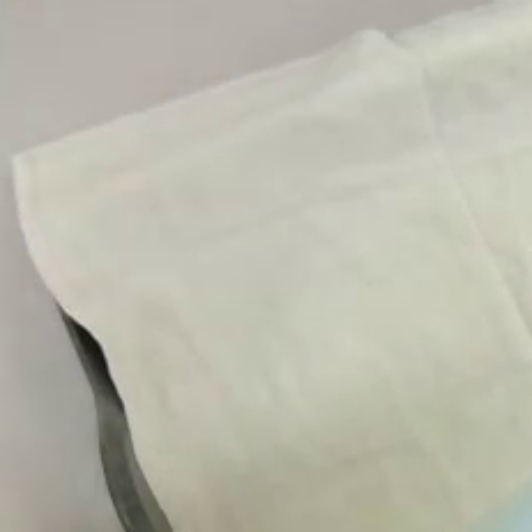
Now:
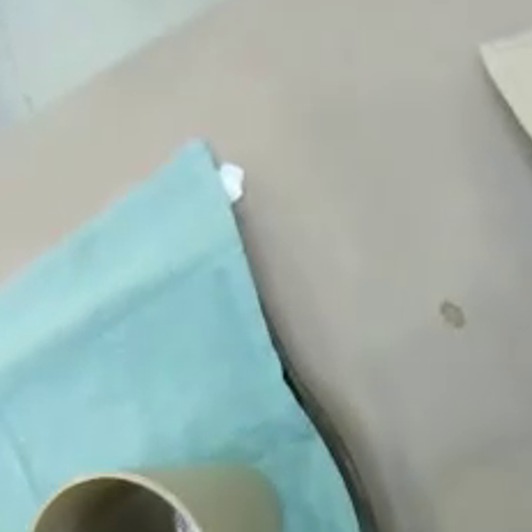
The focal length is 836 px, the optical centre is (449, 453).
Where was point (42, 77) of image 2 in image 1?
out of view
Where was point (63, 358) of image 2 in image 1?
out of view
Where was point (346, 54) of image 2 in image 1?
out of view
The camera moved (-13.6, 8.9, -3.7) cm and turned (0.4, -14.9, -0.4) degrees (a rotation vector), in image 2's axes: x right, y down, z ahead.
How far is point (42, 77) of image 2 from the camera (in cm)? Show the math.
Same point in image 1: out of view, so can't triangulate
Depth ≈ 136.2 cm
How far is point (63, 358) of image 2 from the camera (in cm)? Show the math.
Same point in image 1: out of view, so can't triangulate
Depth ≈ 46.7 cm
